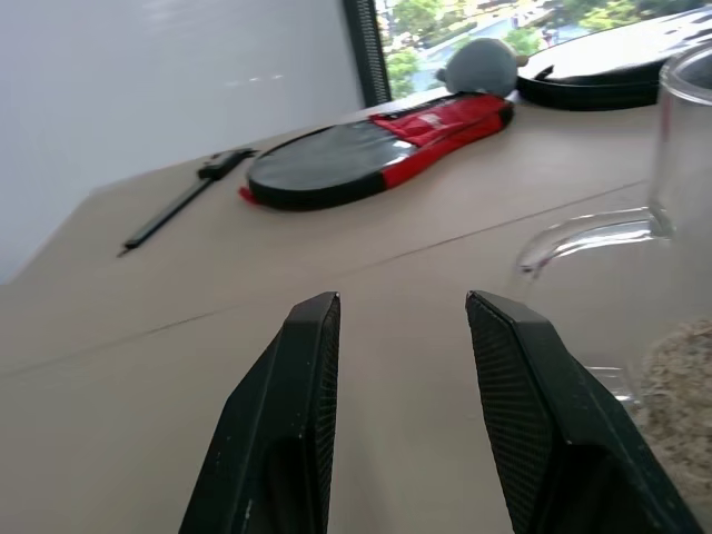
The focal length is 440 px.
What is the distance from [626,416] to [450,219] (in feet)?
0.759

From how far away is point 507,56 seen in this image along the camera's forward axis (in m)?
0.447

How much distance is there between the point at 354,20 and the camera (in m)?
0.958

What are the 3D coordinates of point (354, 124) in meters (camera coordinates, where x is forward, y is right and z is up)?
(0.471, -0.007, 0.157)

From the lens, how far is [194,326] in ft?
0.815

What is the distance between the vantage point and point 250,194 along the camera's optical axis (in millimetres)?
400

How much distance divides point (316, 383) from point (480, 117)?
38.6 centimetres

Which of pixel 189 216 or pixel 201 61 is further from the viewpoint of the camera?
pixel 201 61

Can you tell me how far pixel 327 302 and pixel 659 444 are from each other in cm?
11.2

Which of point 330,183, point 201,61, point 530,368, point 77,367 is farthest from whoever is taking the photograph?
point 201,61

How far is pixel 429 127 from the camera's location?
0.403 meters

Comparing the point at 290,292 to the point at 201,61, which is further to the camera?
the point at 201,61

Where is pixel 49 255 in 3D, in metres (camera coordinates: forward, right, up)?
(0.404, -0.294, 0.013)

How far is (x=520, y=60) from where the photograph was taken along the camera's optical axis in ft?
1.552

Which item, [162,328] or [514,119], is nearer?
[162,328]

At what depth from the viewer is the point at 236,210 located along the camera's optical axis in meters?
0.390

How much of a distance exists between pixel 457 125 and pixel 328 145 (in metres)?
0.126

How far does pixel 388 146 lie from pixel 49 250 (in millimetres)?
341

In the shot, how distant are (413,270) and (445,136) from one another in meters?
0.192

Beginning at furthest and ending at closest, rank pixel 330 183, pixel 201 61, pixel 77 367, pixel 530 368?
pixel 201 61 → pixel 330 183 → pixel 77 367 → pixel 530 368

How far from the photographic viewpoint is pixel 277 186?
1.191 feet

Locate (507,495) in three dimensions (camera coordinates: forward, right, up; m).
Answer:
(0.075, 0.025, -0.039)

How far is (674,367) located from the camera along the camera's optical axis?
0.462ft
